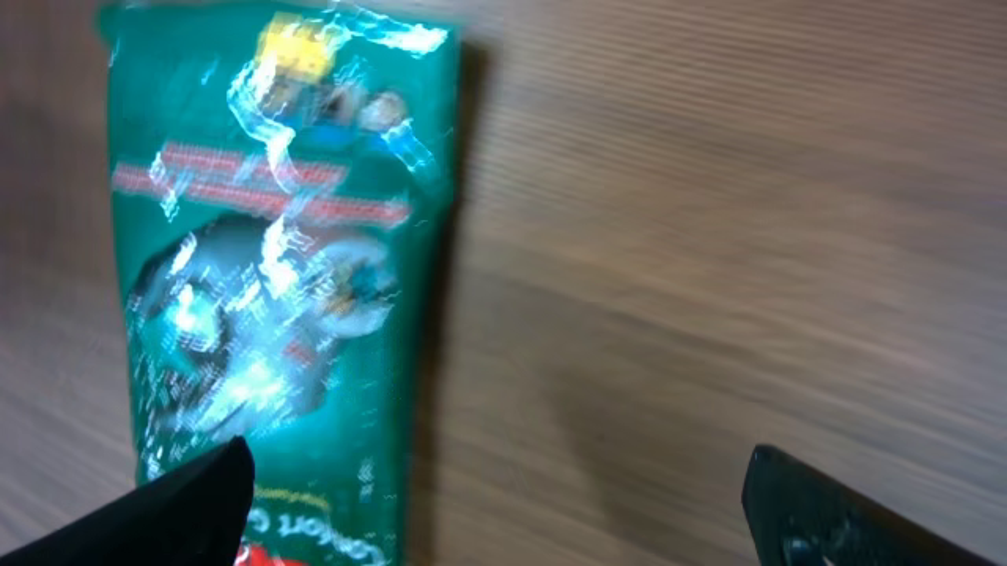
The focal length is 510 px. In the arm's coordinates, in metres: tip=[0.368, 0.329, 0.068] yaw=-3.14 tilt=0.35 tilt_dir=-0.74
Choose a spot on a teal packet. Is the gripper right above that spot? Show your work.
Teal packet: at (280, 102)
Going straight down, the gripper lands at: (561, 343)
Gap right in the image ~ -0.085 m
Gap up in the image ~ 0.076 m
Image right, in the arm's axes = (cos(yaw), sin(yaw)) = (cos(-3.14), sin(-3.14)) = (-1.000, -0.002)
Image up, in the arm's axes = (-sin(yaw), cos(yaw)) = (0.002, -1.000)
Move = gap right * image right + gap up * image up = -0.085 * (-1.000, -0.002) + 0.076 * (0.002, -1.000) = (0.085, -0.076) m
Target = tip + move = (0.368, 0.329) + (0.085, -0.076) = (0.453, 0.253) m
Distance to move = sqrt(0.085**2 + (-0.076)**2) = 0.114 m
Lined up (within 0.02 m)? 0.114 >= 0.02, so no
